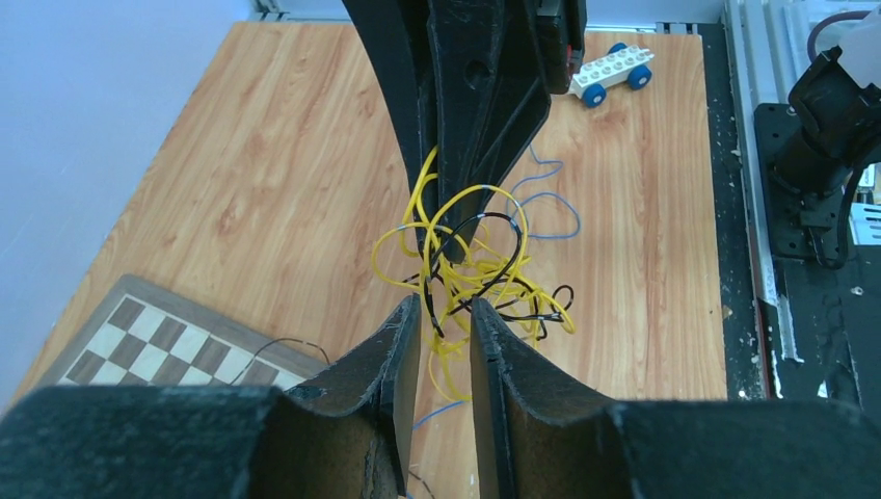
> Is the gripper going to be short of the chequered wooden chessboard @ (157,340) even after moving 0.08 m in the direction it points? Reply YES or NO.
YES
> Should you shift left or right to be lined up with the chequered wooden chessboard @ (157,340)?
Left
